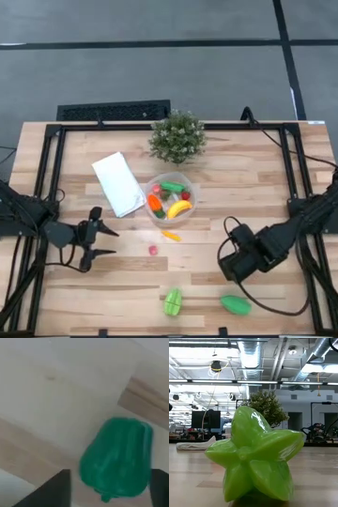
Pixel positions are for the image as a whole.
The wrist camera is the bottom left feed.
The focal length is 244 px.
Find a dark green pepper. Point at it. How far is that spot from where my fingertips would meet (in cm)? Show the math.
Where the fingertips would meet: at (111, 479), depth ≈ 10.9 cm
Dark green pepper: at (116, 458), depth ≈ 14.6 cm
Ahead = object depth - fingertip depth = 14.6 - 10.9 = 3.7 cm
Right of the fingertips ≈ 0.7 cm
Down from the fingertips ≈ -0.6 cm
Straight-line distance = √(ahead² + right² + down²) = √(3.7² + 0.7² + (-0.6)²) = 3.8 cm
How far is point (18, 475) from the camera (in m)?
0.198
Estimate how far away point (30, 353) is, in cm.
17.0
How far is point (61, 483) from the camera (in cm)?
8.8
